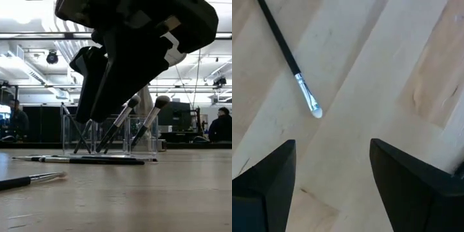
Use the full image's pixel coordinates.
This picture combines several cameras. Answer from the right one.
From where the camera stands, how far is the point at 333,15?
166 mm

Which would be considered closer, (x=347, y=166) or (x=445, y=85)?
(x=347, y=166)

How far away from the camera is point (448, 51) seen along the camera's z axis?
182 millimetres

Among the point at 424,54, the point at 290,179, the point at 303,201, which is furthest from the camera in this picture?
the point at 424,54

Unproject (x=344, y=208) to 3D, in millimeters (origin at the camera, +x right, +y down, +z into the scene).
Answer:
(-3, 68, 154)

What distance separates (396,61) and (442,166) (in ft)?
0.291

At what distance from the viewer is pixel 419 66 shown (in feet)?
0.578

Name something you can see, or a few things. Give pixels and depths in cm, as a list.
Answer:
- loose brush (287,57): 15.5 cm

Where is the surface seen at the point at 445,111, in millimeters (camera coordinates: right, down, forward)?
(75, -4, 177)

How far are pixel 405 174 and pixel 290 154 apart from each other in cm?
4.4

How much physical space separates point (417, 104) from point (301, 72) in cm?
9.3

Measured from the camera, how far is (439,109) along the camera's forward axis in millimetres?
176

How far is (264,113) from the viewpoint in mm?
149

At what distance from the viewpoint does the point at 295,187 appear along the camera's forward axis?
14.9 cm

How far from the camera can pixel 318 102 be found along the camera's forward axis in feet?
0.517

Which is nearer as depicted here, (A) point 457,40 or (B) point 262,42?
(B) point 262,42

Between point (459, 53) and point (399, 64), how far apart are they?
52mm

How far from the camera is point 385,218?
16.0 cm
